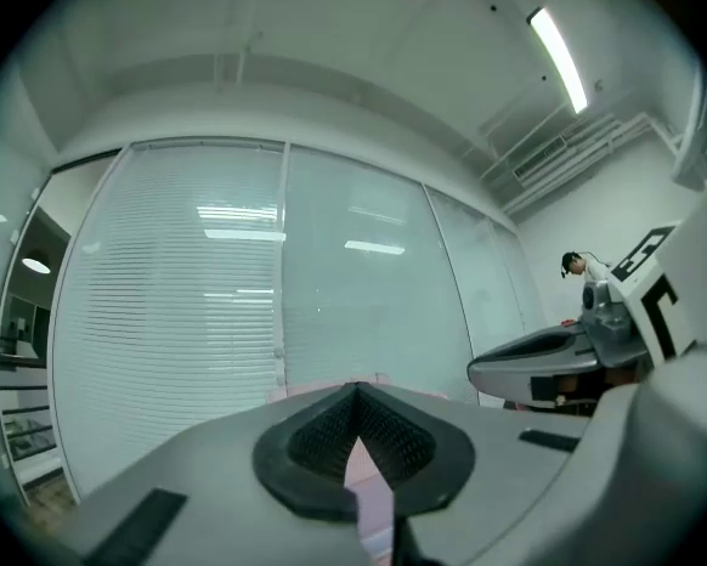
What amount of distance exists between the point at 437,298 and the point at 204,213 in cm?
125.0

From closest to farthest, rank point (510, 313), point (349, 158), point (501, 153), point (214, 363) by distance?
point (214, 363) < point (349, 158) < point (510, 313) < point (501, 153)

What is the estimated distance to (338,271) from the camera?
802 mm

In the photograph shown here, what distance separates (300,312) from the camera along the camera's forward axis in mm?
677

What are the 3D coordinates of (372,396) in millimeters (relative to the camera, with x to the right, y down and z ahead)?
(11, 63, 92)

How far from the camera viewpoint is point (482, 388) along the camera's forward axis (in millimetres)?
118

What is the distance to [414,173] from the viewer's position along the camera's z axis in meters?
1.42

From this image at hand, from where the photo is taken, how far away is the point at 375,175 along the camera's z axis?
118.0 cm

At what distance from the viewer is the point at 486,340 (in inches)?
41.93

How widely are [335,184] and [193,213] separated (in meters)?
0.75

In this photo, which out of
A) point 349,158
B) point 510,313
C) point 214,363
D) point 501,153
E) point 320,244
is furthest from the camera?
point 501,153

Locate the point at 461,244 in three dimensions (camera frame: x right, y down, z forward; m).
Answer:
(0.846, -0.306, 1.311)

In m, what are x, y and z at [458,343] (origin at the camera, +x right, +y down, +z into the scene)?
(0.614, 0.349, 0.952)

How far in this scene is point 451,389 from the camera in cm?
82.5

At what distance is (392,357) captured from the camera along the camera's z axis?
762 millimetres

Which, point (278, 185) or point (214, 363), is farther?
point (278, 185)

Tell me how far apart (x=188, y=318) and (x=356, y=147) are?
1.49 meters

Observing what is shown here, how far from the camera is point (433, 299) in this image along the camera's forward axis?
97.8cm

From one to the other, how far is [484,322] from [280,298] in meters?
1.30

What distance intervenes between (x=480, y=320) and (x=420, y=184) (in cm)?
116.5

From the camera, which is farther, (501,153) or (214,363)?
(501,153)

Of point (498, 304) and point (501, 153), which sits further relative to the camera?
point (501, 153)

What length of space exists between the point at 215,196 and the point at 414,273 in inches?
42.44
